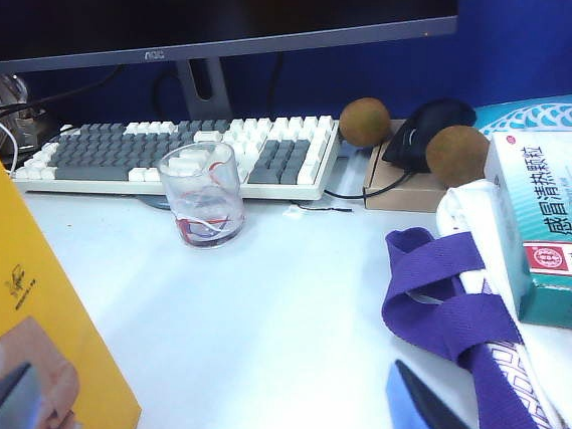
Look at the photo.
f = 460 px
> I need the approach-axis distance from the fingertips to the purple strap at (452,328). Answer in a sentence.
For the fingertips to be even with the purple strap at (452,328), the arm must advance 13.4 cm.
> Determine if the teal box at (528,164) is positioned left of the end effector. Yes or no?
no
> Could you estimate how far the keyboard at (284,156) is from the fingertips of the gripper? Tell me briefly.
The keyboard at (284,156) sits 43.9 cm from the gripper's fingertips.
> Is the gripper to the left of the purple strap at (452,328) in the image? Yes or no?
yes
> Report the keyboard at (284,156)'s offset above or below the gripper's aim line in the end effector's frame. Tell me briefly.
Shift 15.9 cm down.
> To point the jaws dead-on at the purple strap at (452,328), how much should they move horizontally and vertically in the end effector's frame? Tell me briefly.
The gripper should go 12.5 cm right and 13.5 cm down.
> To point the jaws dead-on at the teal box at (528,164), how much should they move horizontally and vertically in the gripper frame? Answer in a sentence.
It's 19.2 cm right and 6.9 cm down in the gripper's frame.
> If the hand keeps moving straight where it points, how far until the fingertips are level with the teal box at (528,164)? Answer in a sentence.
Along the gripper's pointing direction, the teal box at (528,164) lies ahead of the fingertips by 22.2 cm.
